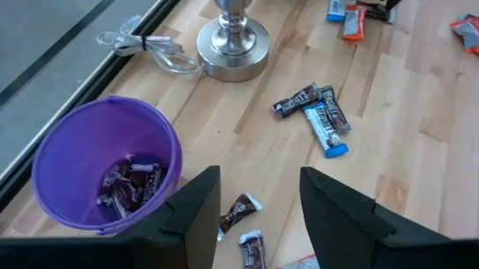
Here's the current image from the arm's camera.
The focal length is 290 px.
From the wrist camera view, how far is the purple basket at pixel (106,161) from the fingertips? No need to be exact. Spell it out. thirty-five centimetres
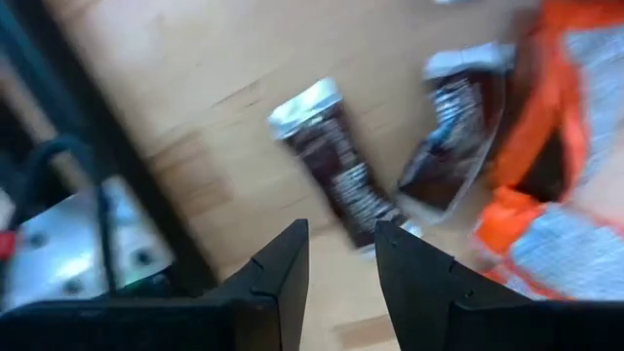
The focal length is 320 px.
From the wrist camera view, how far is the dark brown bar at pixel (336,180) from the fingertips? No need to be exact. Spell it out. three centimetres
